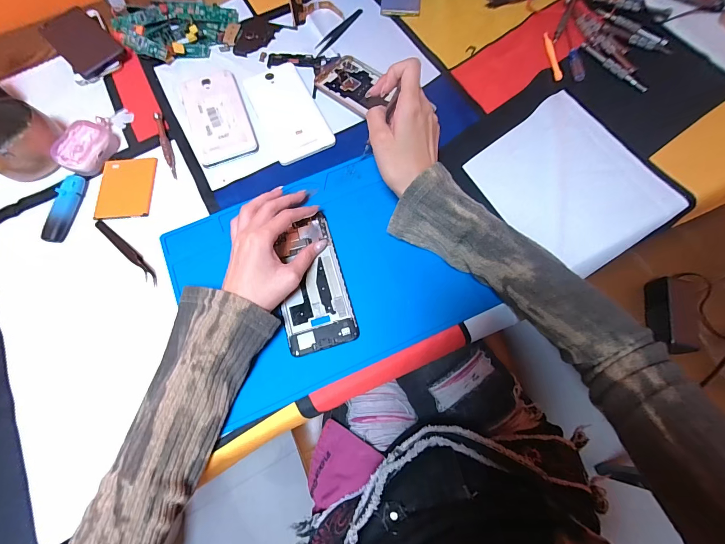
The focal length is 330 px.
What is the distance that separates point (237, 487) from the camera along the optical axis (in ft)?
3.172

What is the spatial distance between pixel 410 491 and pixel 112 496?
0.282m

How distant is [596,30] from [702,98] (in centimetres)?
16.1

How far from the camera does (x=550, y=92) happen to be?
16.92 inches

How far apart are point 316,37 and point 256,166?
225 millimetres

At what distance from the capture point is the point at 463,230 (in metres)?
0.316

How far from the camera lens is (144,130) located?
1.431 ft

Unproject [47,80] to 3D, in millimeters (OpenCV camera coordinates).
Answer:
(-446, -271, 472)

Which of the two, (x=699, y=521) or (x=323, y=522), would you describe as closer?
(x=699, y=521)

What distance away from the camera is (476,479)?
0.373 metres

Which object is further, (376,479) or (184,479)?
(376,479)

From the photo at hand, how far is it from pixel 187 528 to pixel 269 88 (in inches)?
44.64

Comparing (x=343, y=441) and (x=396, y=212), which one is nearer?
(x=396, y=212)

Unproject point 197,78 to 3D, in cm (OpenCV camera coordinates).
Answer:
(-22.3, -26.0, 45.0)

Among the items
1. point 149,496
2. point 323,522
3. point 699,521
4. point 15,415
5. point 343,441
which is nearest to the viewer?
point 699,521

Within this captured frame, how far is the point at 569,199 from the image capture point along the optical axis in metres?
0.380

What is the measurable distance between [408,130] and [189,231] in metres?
0.267

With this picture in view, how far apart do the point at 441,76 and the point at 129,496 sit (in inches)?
21.96

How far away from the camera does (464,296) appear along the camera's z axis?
1.148 ft

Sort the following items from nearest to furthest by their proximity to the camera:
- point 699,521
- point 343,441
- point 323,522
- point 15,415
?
point 699,521 → point 15,415 → point 323,522 → point 343,441

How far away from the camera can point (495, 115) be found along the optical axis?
1.409 ft

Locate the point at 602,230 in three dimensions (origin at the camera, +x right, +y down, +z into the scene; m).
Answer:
(0.268, -0.046, 0.373)

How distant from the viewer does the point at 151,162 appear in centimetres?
41.6
